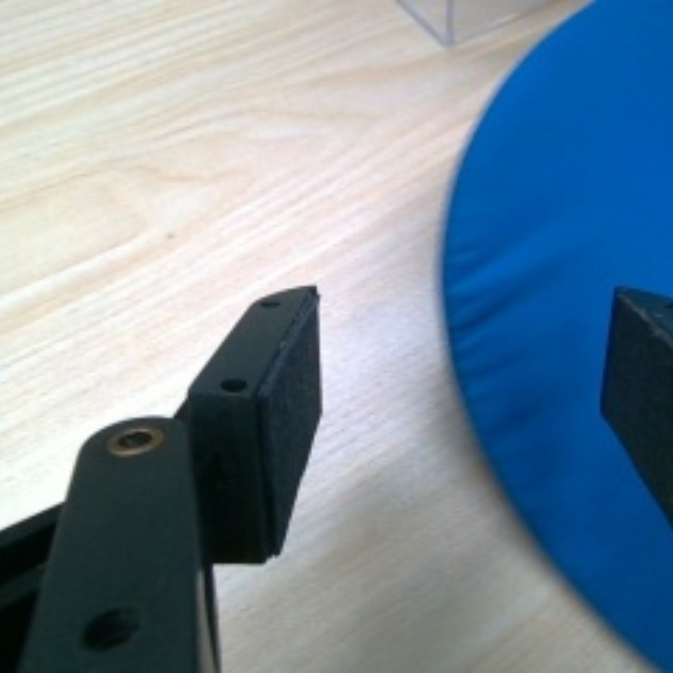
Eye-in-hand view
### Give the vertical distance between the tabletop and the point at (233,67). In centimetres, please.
around 0.0 centimetres

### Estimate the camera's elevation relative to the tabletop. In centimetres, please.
around 12.3 centimetres

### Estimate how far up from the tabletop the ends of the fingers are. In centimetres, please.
around 2.5 centimetres

